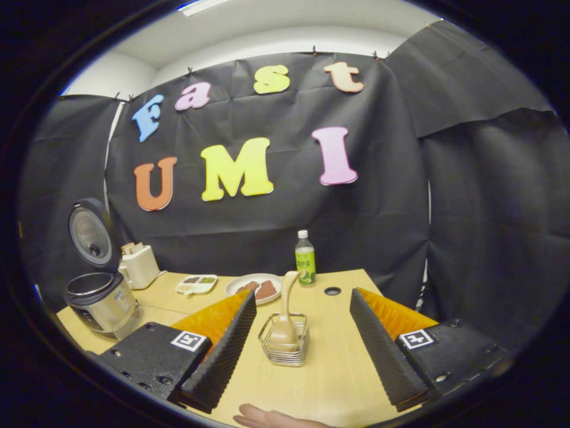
Looking at the spot at pixel (359, 318) and the spot at pixel (221, 141), what sits nearer the lens is the spot at pixel (359, 318).
The camera is separated from the spot at pixel (265, 98) by 861 mm.
Between the spot at pixel (240, 83) and the spot at pixel (418, 322), the nearer to the camera turns out to be the spot at pixel (418, 322).
The segment joining the spot at pixel (378, 162) and the spot at pixel (240, 83) has a length of 937 mm.
The range from the camera to the spot at pixel (378, 162) is 801 mm.
From the lens, the spot at pixel (167, 230) is about 916 mm away.
The spot at pixel (265, 98) and the spot at pixel (359, 318) sit about 1103 mm from each other.
